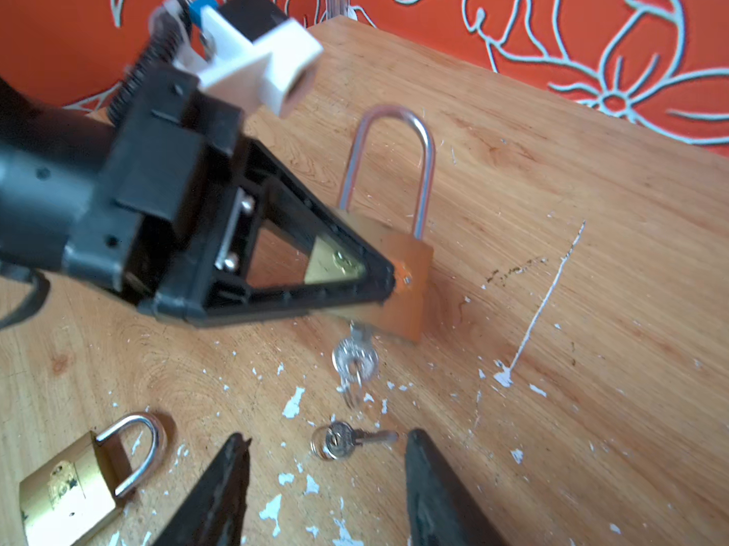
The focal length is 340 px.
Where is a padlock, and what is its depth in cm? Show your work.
Pixel: (71, 497)
Opposite edges: (63, 450), (115, 516)
Span in pixels = √((115 − 63)² + (516 − 450)²) = 84 px
True span ≈ 5.0 cm
Distance from the camera = focal length × true span / span in pixels = 340 × 5.0 / 84 = 20.2 cm
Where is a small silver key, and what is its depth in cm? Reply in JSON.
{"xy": [336, 439], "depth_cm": 21.2}
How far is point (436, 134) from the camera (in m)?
0.408
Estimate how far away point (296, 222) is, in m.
0.155
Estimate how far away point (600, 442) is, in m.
0.204
